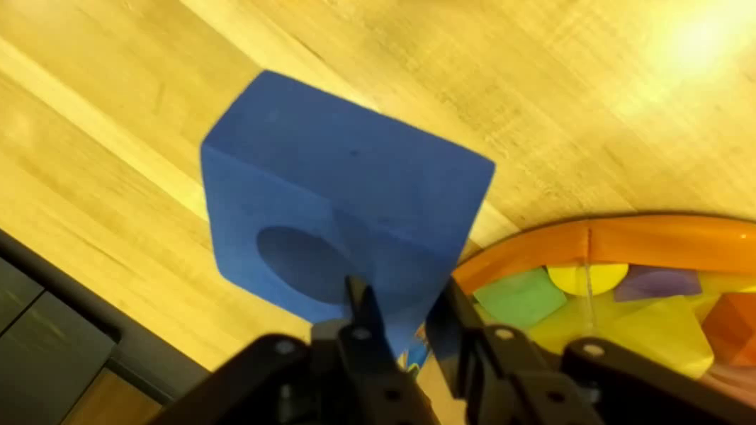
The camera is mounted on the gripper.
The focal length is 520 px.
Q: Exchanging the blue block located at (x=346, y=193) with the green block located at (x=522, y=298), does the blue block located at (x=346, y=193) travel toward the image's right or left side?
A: right
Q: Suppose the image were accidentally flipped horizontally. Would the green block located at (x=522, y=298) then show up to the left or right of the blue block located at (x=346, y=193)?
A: left
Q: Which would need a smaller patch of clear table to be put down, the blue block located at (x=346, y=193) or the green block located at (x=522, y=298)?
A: the green block
